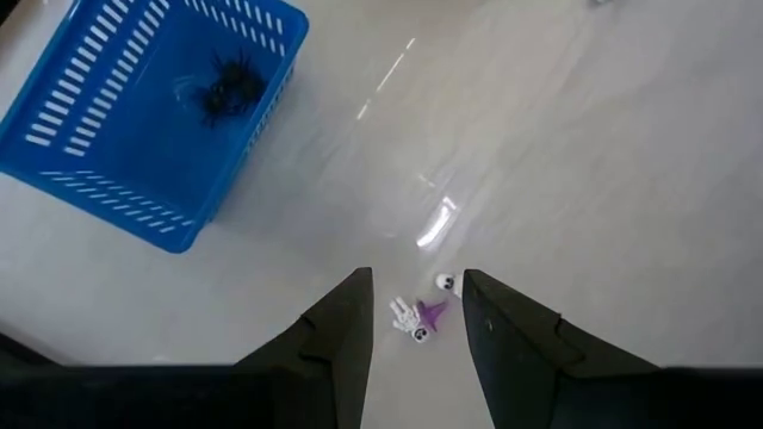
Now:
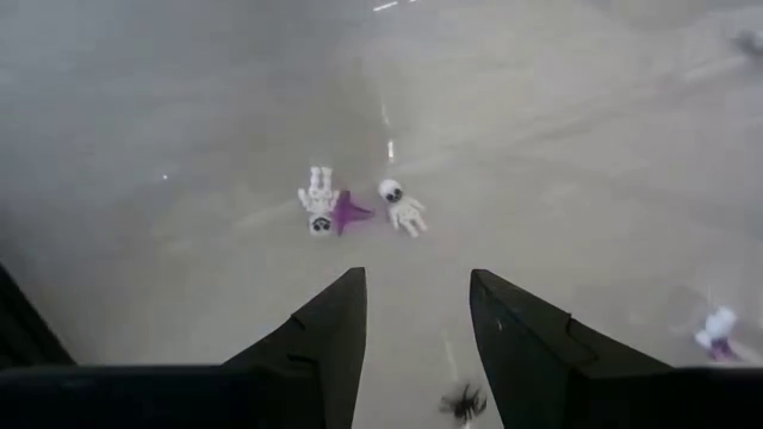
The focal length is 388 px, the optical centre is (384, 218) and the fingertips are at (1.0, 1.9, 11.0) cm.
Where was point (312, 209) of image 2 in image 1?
[408, 328]
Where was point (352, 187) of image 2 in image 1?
[421, 297]
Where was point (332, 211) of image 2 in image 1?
[420, 321]
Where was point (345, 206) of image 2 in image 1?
[425, 311]
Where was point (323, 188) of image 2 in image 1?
[405, 312]
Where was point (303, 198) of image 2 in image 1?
[398, 325]
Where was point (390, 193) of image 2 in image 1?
[445, 284]
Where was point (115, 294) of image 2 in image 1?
out of view
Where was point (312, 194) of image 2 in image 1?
[402, 320]
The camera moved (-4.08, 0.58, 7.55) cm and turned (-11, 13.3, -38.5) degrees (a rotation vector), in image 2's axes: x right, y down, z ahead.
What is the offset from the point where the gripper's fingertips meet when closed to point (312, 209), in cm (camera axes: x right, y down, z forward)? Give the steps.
Same point in image 1: (408, 328)
Lens distortion: small
With the camera's turn undone = (408, 328) rotated by (11, -13.3, 38.5) degrees = (274, 220)
Disparity in x = 274 - 312 = -38 px
Pixels from centre = 274 - 384 = -110 px
Depth = (focal length * move right - pixels from centre * move ahead) / disparity = (388 * (-4.08) - (-110) * 7.55) / (-38) = (-1583.04 - (-830.5)) / (-38) = -752.54 / (-38) = 19.8 cm
Right of the camera = (x - centre x) * depth / focal length = (312 - 384) * 19.8 / 388 = -3.7 cm
Down from the camera = (y - centre y) * depth / focal length = (209 - 218) * 19.8 / 388 = -0.5 cm
Offset = (right, down, depth) - fingertips = (-3.7, -0.5, 19.8) - (1.0, 1.9, 11.0) = (-4.7, -2.4, 8.8) cm
Between the fingers? no
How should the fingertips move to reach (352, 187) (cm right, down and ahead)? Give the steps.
Same point in image 1: (421, 297)
Lens distortion: small
With the camera's turn undone = (421, 297) rotated by (11, -13.3, 38.5) degrees = (304, 204)
Disparity in x = 304 - 352 = -48 px
Pixels from centre = 304 - 384 = -80 px
Depth = (focal length * move right - pixels from centre * move ahead) / disparity = (388 * (-4.08) - (-80) * 7.55) / (-48) = (-1583.04 - (-604)) / (-48) = -979.04 / (-48) = 20.4 cm
Right of the camera = (x - centre x) * depth / focal length = (352 - 384) * 20.4 / 388 = -1.7 cm
Down from the camera = (y - centre y) * depth / focal length = (187 - 218) * 20.4 / 388 = -1.6 cm
Offset = (right, down, depth) - fingertips = (-1.7, -1.6, 20.4) - (1.0, 1.9, 11.0) = (-2.7, -3.5, 9.4) cm
Between the fingers? no
